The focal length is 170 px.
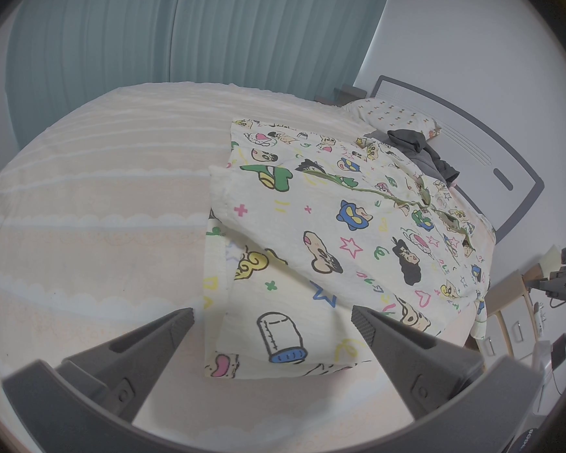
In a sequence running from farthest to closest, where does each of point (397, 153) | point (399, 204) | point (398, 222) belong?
1. point (397, 153)
2. point (399, 204)
3. point (398, 222)

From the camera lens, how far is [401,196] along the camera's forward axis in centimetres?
28.9

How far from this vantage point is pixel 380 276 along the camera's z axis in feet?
0.47

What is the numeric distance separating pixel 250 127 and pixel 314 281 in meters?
0.33

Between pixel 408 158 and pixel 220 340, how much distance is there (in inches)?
25.20

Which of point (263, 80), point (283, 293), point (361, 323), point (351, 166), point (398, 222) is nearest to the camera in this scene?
point (361, 323)

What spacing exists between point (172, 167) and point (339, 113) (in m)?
1.15

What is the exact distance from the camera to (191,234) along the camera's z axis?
125mm

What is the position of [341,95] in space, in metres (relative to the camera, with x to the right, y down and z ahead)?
(0.600, -1.296, 1.382)

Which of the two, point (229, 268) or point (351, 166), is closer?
point (229, 268)

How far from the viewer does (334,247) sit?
14.6 centimetres

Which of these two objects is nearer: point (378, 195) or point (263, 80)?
point (378, 195)

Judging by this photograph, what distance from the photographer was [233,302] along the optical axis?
0.320 feet

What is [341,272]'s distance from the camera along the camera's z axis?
0.12m

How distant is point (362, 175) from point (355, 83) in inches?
71.57

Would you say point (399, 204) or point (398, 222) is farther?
point (399, 204)

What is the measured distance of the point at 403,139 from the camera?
0.46 meters

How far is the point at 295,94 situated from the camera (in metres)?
1.32

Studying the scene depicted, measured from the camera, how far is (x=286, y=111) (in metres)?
0.52

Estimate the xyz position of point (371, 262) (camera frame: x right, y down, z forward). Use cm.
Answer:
(8.6, 3.4, 15.1)

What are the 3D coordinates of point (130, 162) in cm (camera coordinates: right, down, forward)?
(-19.7, -8.5, 16.1)

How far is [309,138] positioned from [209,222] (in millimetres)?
324

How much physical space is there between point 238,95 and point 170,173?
61.3 cm
